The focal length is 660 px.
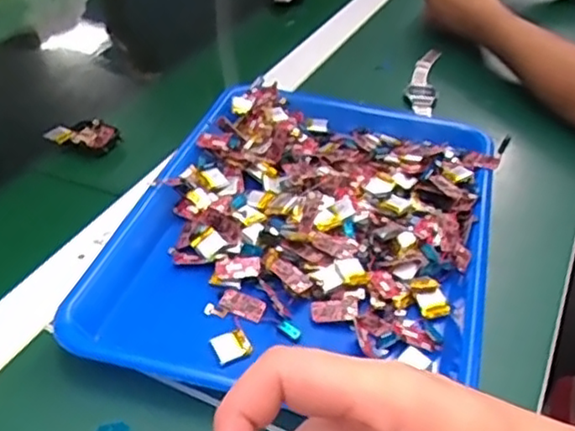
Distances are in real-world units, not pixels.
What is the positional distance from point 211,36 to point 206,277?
3.364 feet

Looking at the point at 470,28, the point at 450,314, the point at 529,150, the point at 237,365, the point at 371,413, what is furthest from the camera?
the point at 470,28

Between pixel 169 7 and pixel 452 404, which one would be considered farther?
pixel 169 7

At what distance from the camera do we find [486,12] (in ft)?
2.318

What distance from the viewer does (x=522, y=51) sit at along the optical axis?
666 mm

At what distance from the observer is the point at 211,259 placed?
45.3 cm

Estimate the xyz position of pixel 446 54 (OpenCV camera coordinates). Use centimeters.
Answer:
(18.2, -18.4, 74.6)

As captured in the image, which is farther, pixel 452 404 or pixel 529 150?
pixel 529 150

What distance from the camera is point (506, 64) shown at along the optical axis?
2.290 feet

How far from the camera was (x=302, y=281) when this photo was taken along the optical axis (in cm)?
43.7

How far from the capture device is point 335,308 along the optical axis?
1.397 feet

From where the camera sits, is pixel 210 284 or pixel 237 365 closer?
pixel 237 365

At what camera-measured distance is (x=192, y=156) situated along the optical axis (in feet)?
1.733

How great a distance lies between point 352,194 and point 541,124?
255mm

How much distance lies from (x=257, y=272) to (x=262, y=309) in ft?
0.094

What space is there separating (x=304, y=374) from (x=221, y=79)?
1.278m

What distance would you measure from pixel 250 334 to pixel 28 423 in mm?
137

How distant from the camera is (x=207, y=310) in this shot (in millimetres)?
429

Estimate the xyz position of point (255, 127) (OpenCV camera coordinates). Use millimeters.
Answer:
(-27, -75, 565)

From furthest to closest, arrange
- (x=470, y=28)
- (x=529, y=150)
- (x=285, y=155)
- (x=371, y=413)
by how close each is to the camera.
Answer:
(x=470, y=28) → (x=529, y=150) → (x=285, y=155) → (x=371, y=413)

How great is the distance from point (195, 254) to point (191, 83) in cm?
104.3

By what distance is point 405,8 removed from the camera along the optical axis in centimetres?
78.9

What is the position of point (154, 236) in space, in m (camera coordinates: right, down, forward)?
(-0.094, 0.015, 0.473)
